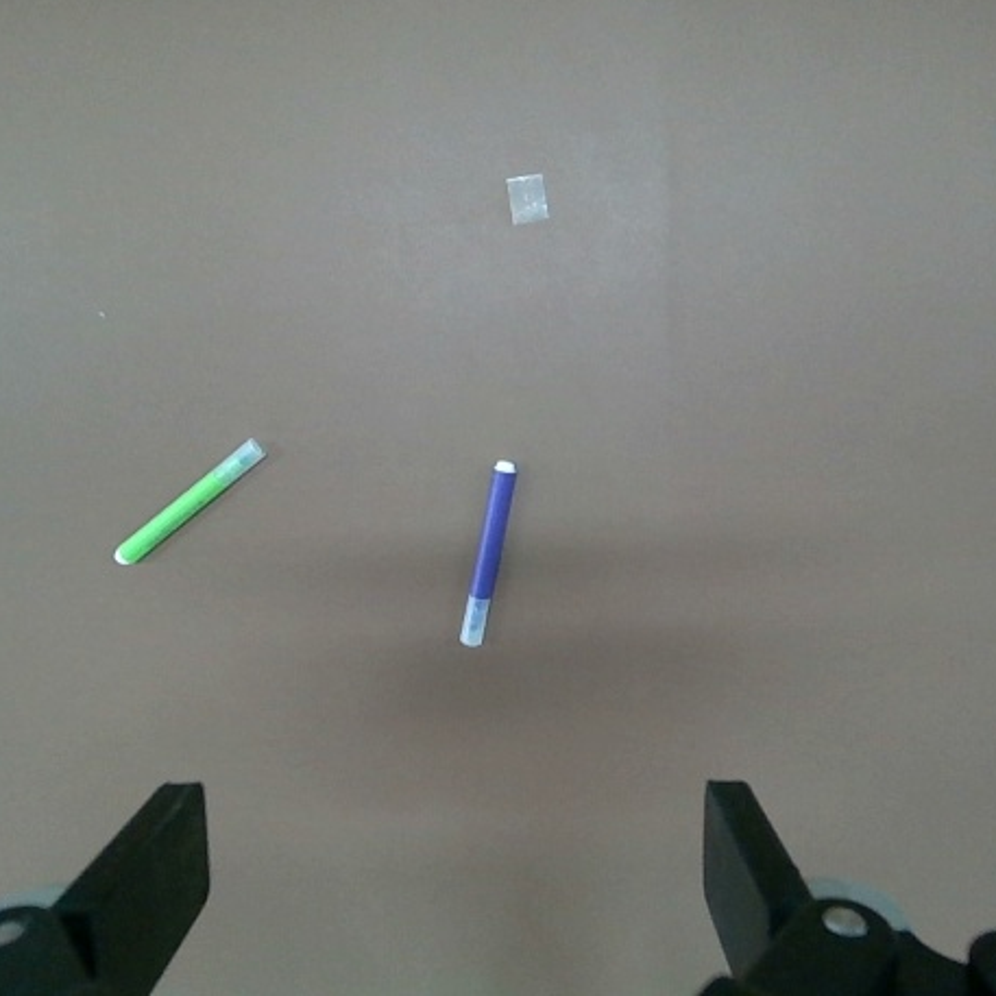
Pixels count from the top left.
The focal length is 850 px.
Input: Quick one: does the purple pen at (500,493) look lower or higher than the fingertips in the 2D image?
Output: higher
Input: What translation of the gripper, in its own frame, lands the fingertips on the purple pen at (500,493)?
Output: 0.3 centimetres to the right, 1.8 centimetres up, 41.5 centimetres forward
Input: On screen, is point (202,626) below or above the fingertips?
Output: above
